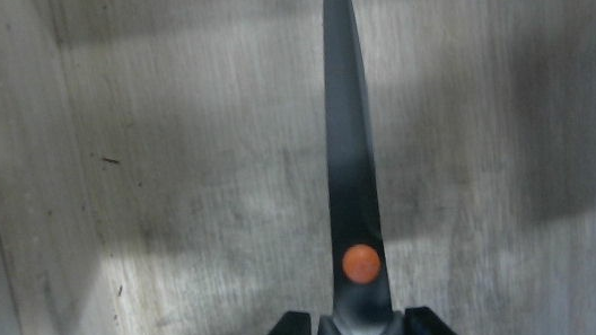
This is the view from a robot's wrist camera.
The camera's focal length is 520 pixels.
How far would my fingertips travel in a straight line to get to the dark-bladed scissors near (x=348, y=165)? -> 58 mm
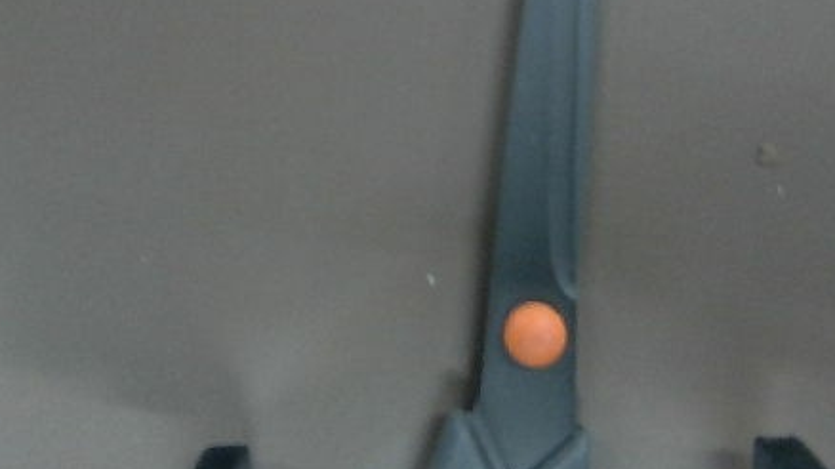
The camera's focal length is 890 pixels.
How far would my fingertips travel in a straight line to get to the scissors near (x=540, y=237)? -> 47 mm
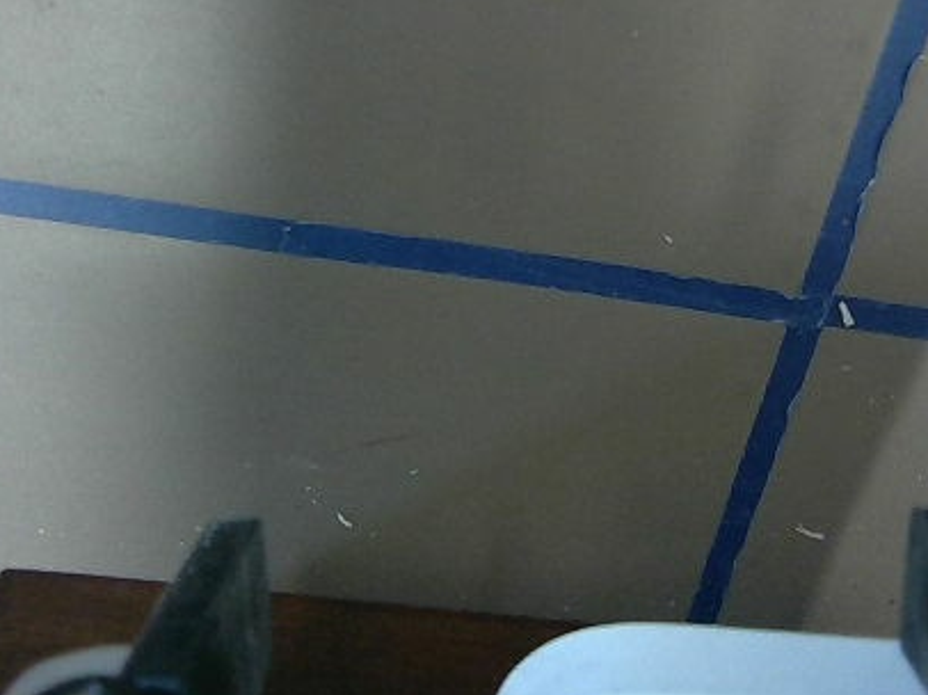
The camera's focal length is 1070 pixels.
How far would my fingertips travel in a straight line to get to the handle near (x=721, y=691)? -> 40 mm
